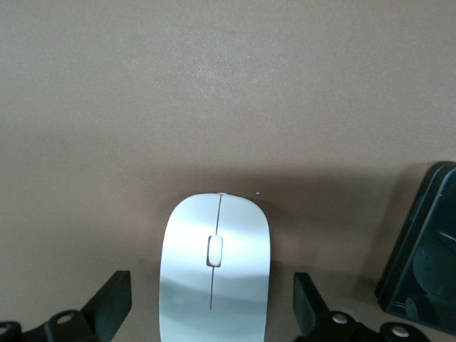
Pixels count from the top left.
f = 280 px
1. Where's the smooth white oval mouse at (216, 267) relative to you, gripper frame, all three ways? Roughly is fine.
0 cm right, 2 cm up, 2 cm back.
